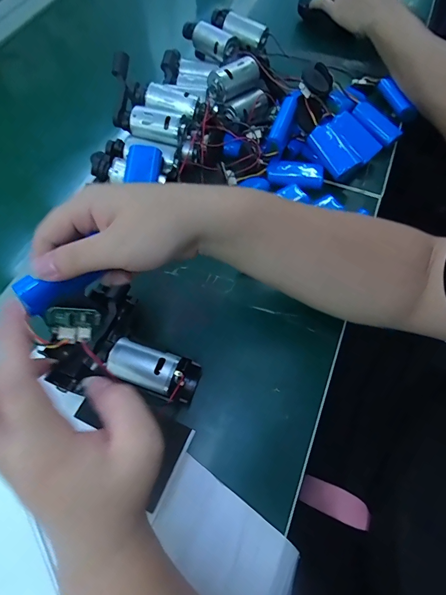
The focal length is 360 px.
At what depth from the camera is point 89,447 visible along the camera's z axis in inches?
7.57

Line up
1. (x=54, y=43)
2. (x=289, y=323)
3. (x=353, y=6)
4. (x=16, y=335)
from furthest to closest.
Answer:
(x=54, y=43), (x=353, y=6), (x=289, y=323), (x=16, y=335)

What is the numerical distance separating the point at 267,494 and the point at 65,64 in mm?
1108

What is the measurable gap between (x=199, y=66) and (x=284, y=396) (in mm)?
465

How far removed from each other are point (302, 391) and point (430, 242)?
16.9cm

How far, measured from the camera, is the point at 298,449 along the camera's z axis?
0.312m

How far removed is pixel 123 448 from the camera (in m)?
0.201

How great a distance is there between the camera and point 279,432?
0.319 metres

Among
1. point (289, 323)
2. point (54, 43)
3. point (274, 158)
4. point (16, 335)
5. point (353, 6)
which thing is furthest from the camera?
point (54, 43)

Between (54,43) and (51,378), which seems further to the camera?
(54,43)

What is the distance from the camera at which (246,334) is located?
1.175ft

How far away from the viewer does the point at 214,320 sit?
365 millimetres

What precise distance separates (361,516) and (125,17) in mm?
2364

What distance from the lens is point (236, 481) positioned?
0.970 ft

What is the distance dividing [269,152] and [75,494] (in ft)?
1.260

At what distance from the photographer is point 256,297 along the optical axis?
0.377 meters

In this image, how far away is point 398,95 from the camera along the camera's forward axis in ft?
1.624

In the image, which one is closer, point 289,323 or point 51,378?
point 51,378

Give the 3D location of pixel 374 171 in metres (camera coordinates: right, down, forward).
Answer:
(0.194, -0.161, 0.459)

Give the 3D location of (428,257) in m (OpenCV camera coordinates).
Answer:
(0.169, -0.033, 0.295)

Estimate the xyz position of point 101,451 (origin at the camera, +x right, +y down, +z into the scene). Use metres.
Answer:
(-0.066, 0.084, 0.195)

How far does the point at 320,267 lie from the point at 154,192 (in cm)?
15.4

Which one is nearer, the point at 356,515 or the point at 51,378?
the point at 51,378
